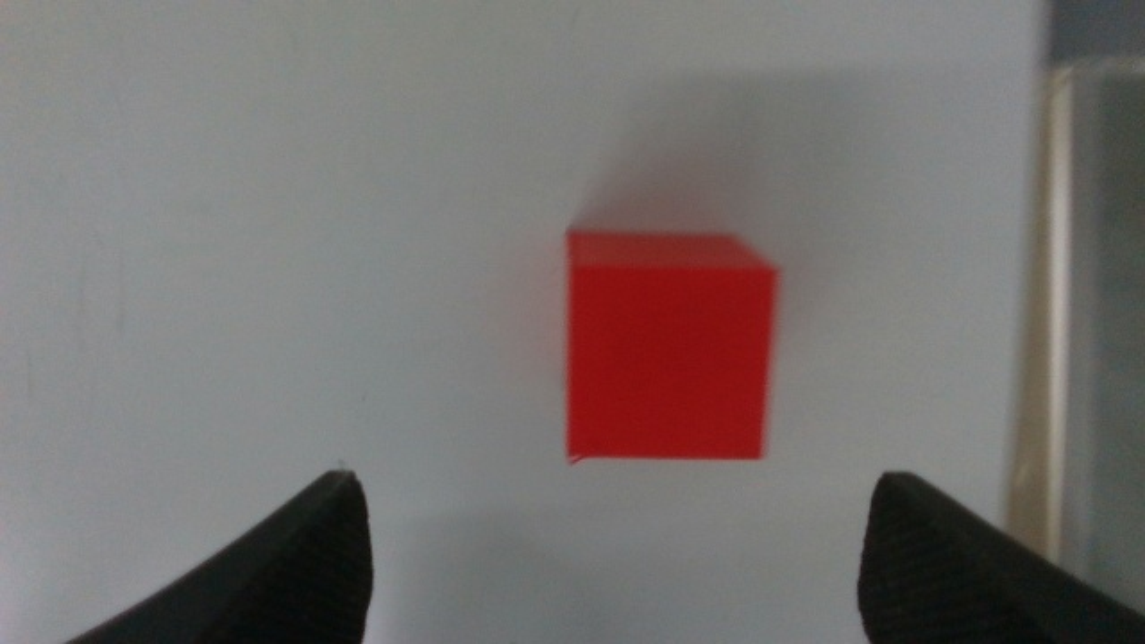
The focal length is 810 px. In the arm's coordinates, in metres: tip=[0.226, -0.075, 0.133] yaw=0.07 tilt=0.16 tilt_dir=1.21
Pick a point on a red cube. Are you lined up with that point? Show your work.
Red cube: at (668, 346)
Going straight down, the gripper lands at: (577, 401)
Offset right in the picture ≈ 0.021 m
Offset up in the picture ≈ 0.014 m
Picture right, in the arm's axes = (cos(yaw), sin(yaw)) = (cos(0.07), sin(0.07)) = (0.998, 0.070)
Picture up, in the arm's axes = (-sin(yaw), cos(yaw)) = (-0.070, 0.998)
Move = offset right × picture right + offset up × picture up = 0.021 × (0.998, 0.070) + 0.014 × (-0.070, 0.998) = (0.020, 0.015) m
Goal = tip + move = (0.226, -0.075) + (0.020, 0.015) = (0.246, -0.060) m
Distance to move = √(0.020² + 0.015²) = 0.025 m
Lined up (within 0.02 m)? 0.025 ≥ 0.02, so no
